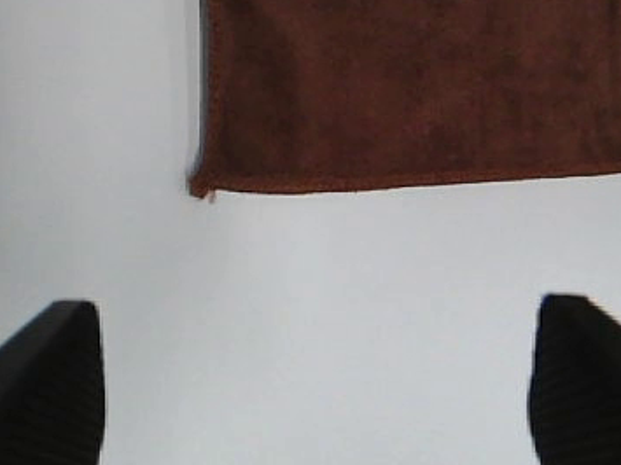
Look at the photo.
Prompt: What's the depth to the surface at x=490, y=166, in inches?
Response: 12.5 in

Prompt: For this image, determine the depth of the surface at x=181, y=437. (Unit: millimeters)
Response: 258 mm

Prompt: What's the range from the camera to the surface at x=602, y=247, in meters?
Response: 0.356 m

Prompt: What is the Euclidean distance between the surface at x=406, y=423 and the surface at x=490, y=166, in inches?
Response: 3.8 in

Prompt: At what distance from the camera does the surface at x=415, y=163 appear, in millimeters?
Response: 298 mm

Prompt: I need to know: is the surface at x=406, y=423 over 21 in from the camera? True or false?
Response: False

